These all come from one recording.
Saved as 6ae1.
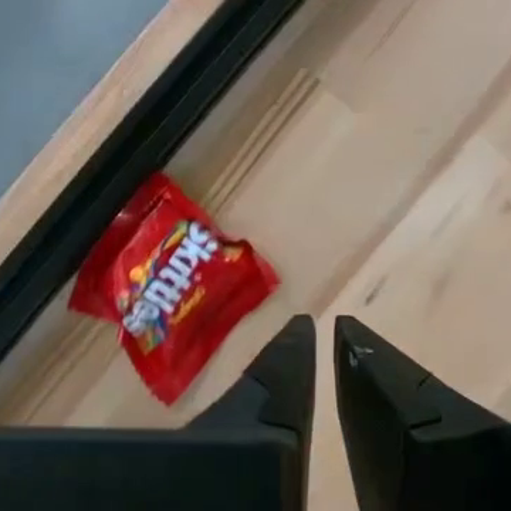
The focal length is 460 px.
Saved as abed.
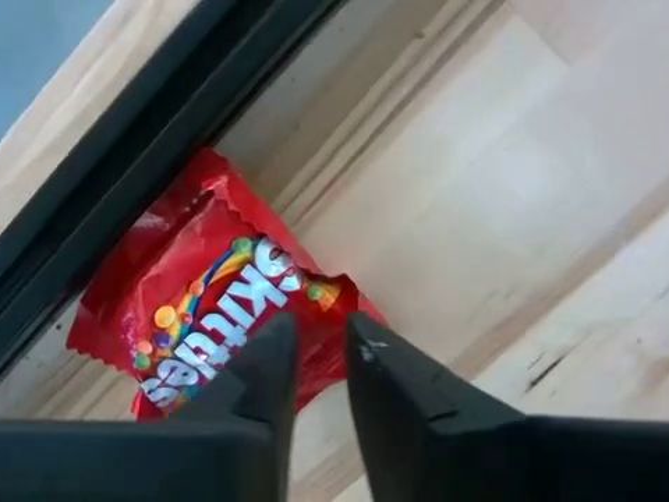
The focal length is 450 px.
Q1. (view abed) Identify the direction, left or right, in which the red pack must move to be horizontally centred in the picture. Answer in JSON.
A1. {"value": "right"}

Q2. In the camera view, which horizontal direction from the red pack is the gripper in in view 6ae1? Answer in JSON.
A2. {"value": "right"}

